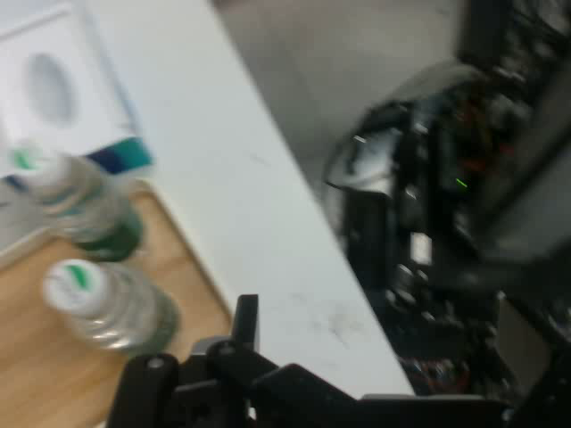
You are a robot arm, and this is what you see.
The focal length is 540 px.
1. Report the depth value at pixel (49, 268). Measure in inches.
Estimated at 19.9 inches.
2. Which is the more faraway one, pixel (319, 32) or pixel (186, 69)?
My answer is pixel (319, 32).
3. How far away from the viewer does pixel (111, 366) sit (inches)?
18.7 inches from the camera.
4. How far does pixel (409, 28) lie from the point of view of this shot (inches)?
Depth: 57.2 inches.
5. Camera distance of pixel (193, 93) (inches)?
Around 22.2 inches.
